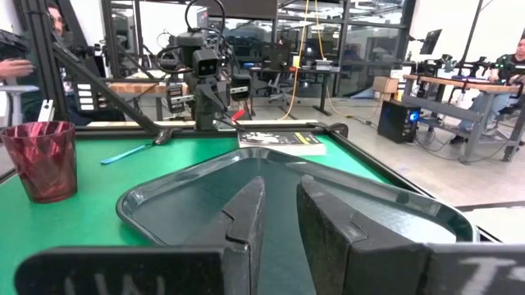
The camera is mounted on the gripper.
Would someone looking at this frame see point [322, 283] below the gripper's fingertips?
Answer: Yes
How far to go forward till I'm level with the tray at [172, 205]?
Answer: 27.0 cm
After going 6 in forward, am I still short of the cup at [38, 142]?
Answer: Yes
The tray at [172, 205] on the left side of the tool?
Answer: Yes
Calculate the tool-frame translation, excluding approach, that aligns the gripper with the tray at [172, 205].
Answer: Left: 15.2 cm / down: 18.4 cm
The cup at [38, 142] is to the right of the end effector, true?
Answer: No
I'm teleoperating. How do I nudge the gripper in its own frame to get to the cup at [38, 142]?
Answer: Left: 32.9 cm / down: 7.4 cm / forward: 26.1 cm
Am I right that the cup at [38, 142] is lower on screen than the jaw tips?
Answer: No
